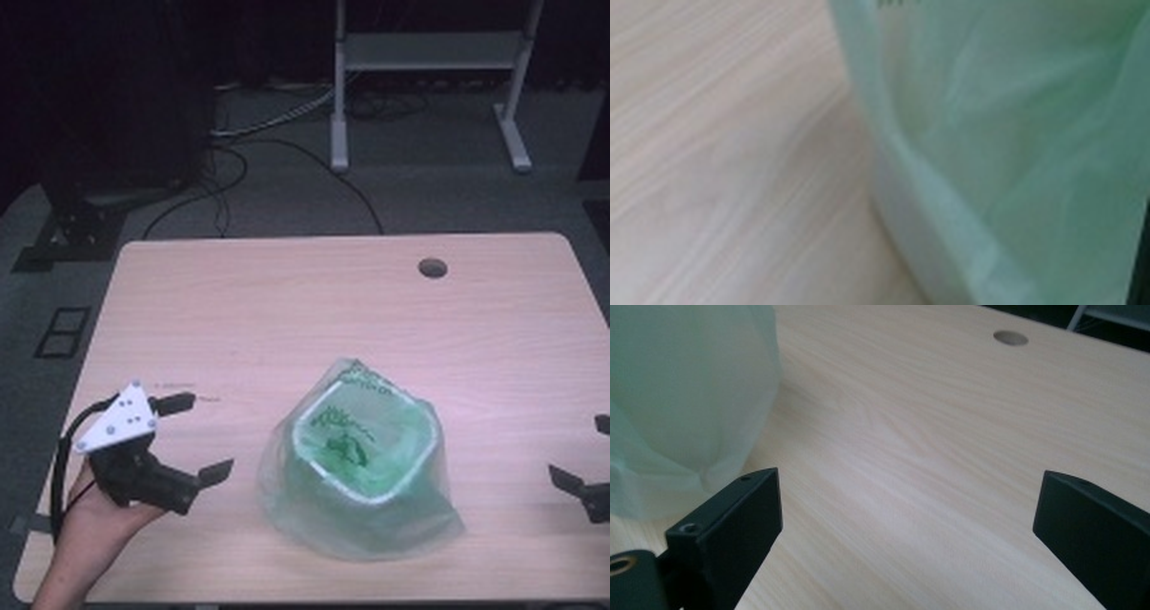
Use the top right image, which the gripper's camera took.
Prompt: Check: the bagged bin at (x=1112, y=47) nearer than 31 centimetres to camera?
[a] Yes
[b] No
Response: a

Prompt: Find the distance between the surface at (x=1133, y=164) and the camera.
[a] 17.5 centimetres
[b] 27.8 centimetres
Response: a

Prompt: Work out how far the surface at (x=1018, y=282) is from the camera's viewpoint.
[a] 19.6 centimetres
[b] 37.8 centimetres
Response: a

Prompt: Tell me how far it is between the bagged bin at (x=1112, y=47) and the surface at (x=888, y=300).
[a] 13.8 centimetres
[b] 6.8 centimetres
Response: a

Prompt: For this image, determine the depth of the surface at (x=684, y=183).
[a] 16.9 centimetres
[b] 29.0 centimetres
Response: b

